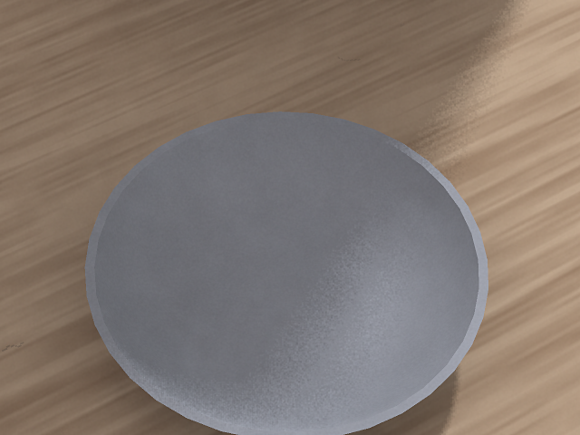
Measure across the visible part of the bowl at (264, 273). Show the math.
Physical span ≈ 12.7 cm
Edge pixels: (85, 273), (487, 273)
Apparent span = 487 - 85 = 402 px
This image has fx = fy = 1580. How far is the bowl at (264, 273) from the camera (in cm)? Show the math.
Depth = focal length * physical span / apparent span = 1580 * 12.7 / 402 = 49.9 cm
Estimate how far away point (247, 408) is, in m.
0.486
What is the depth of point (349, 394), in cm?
49.2
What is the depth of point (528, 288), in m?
0.527
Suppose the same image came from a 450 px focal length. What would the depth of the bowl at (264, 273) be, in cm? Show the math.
Depth = focal length * physical span / apparent span = 450 * 12.7 / 402 = 14.2 cm
